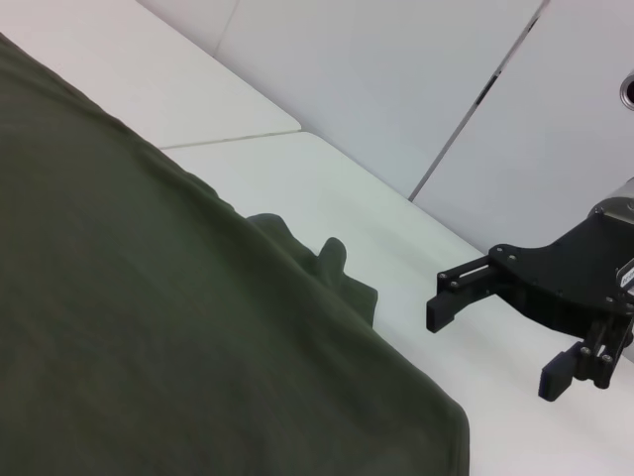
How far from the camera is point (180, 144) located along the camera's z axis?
0.628 metres

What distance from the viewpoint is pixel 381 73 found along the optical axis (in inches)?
33.10

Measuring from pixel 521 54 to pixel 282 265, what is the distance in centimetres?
46.2

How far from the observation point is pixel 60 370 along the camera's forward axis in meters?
0.324

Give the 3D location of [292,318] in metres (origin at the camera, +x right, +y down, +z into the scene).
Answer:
(-0.013, 0.059, 0.464)

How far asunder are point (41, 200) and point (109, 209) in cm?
5.0

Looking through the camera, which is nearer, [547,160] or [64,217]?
[64,217]

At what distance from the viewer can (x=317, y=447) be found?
37.3cm

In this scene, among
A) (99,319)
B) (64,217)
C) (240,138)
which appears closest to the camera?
(99,319)

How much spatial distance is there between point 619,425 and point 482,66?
0.452 metres

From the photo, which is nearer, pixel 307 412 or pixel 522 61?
pixel 307 412

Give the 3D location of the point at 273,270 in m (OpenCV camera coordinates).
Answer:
(-0.030, 0.023, 0.490)

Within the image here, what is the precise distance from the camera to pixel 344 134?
88.7cm

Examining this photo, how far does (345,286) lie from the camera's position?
0.556m

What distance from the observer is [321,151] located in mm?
843

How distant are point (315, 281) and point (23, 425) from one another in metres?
0.252

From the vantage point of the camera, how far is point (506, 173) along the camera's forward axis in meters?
0.799

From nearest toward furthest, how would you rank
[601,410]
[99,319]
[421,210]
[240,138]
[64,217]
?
[99,319] → [64,217] → [601,410] → [240,138] → [421,210]

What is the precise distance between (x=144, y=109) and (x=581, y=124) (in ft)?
1.702

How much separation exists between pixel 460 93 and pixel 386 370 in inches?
18.82

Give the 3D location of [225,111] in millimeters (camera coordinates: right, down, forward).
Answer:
(-108, -166, 772)

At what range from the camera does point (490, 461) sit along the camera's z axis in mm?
456
